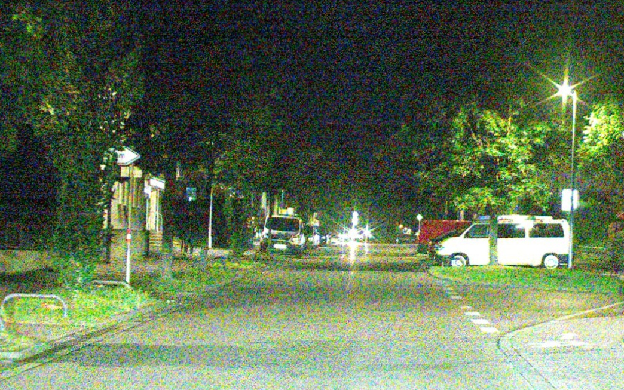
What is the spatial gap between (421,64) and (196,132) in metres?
23.3

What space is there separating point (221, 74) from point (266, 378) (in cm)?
2726

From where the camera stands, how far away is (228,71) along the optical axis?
4821 centimetres

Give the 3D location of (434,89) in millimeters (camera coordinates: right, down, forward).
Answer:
(4184, -3586, 70156)

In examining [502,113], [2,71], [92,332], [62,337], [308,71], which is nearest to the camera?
[2,71]

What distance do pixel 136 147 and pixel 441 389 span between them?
19.9 metres

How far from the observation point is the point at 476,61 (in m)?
69.3

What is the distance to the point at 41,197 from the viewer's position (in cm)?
5113

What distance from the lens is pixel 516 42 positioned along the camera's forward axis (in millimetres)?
68951

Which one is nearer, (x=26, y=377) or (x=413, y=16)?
(x=26, y=377)

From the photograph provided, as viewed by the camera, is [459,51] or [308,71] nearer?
[308,71]

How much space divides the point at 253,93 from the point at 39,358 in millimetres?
34396

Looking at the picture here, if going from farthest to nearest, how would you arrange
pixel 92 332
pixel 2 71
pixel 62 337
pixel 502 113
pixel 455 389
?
pixel 502 113
pixel 92 332
pixel 62 337
pixel 2 71
pixel 455 389

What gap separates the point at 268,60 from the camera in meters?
48.4

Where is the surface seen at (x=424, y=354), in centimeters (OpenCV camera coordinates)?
(136, 193, 2491)

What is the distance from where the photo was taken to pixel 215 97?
47851 mm

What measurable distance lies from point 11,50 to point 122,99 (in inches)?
413

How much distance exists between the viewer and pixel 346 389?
19431 mm

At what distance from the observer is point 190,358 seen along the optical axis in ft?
77.9

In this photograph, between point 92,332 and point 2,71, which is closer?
point 2,71

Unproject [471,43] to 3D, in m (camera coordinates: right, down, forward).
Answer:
(5.60, -5.27, 71.76)

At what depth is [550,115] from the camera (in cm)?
7375

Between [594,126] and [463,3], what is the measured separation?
6.43 m
